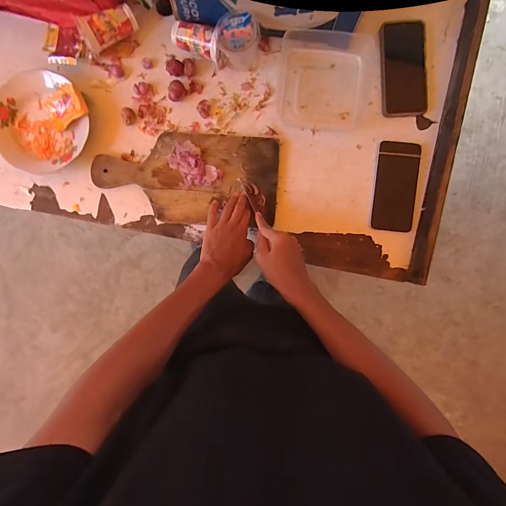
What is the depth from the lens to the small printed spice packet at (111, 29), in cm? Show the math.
Opposite edges: (82, 39), (132, 13)
Actual span parallel to the image plane ~ 10.0 cm
Apparent span = sqrt((132 - 82)**2 + (39 - 13)**2) = 56 px
Focal length ~ 320 px
Depth = focal length * actual span / apparent span = 320 * 10.0 / 56 = 57.1 cm
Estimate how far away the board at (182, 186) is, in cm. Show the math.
Opposite edges: (90, 172), (278, 182)
Actual span parallel to the image plane ~ 35.1 cm
Apparent span = sqrt((278 - 90)**2 + (182 - 172)**2) = 188 px
Depth = focal length * actual span / apparent span = 320 * 35.1 / 188 = 59.7 cm
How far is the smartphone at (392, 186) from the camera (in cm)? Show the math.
Opposite edges: (401, 142), (390, 231)
Actual span parallel to the image plane ~ 16.4 cm
Apparent span = sqrt((401 - 390)**2 + (231 - 142)**2) = 90 px
Depth = focal length * actual span / apparent span = 320 * 16.4 / 90 = 58.3 cm
